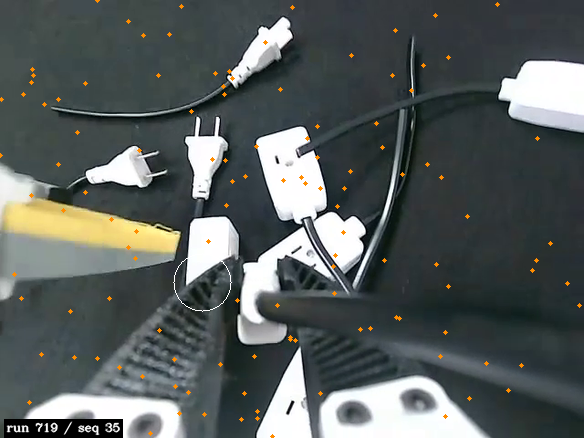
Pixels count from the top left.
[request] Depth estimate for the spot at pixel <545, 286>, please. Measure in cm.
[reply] Somewhere near 20.4 cm.
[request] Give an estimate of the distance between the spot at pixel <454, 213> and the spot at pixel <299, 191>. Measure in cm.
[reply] I get 8.4 cm.
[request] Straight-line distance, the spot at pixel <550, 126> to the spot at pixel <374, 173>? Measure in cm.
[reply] Just about 9.9 cm.
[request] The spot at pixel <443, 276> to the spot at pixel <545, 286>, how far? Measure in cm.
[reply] About 4.7 cm apart.
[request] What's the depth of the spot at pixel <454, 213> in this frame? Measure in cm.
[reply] Roughly 22.3 cm.
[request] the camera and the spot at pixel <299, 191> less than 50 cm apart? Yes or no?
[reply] Yes
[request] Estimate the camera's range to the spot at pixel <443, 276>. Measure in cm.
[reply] It's roughly 21.2 cm from the lens.
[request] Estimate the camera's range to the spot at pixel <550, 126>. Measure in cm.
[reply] Close to 23.0 cm.
